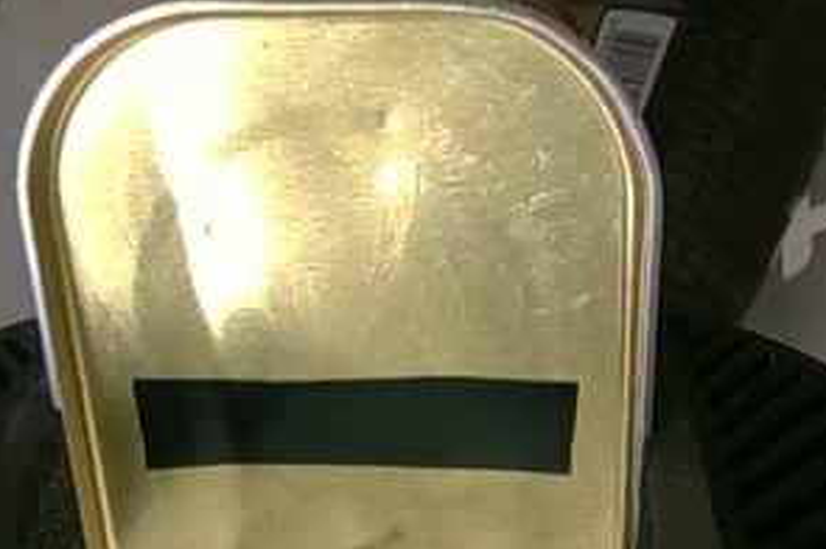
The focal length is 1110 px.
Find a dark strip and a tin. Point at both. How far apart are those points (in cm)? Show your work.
Dark strip: pixel (396, 424), depth ≈ 10.0 cm
Tin: pixel (340, 233), depth ≈ 9.6 cm
Gap across the image ≈ 1.8 cm
Depth gap = 10.0 − 9.6 = 0.4 cm
Total distance = √(gap across the image² + depth gap²) = √(1.8² + 0.4²) = 1.8 cm
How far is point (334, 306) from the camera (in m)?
0.10
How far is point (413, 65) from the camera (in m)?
0.09
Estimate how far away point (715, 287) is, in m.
0.21
